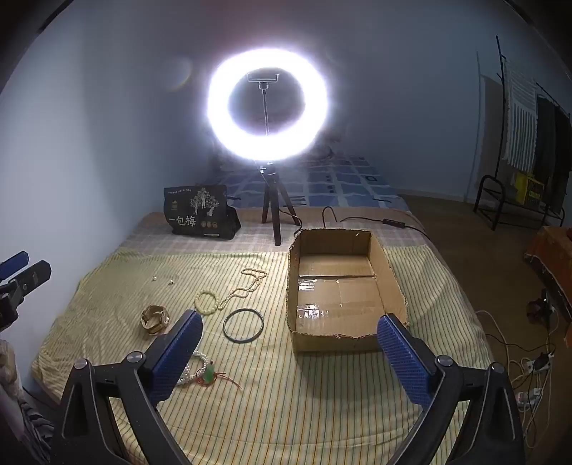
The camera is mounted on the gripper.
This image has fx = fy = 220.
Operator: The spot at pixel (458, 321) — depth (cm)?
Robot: 30.1 cm
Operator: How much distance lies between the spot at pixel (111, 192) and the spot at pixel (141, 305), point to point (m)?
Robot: 0.435 m
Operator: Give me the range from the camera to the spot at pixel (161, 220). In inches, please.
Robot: 27.8 in
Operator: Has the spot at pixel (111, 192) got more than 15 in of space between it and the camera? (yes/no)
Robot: yes
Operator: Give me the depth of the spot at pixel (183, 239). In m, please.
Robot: 0.596 m
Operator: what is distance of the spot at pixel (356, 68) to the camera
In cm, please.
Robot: 119.9 cm
